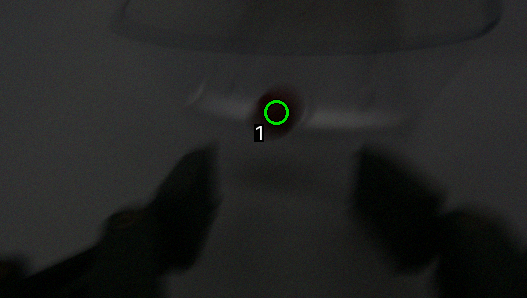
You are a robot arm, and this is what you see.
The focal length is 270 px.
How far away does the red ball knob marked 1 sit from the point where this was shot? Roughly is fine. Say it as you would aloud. nine centimetres
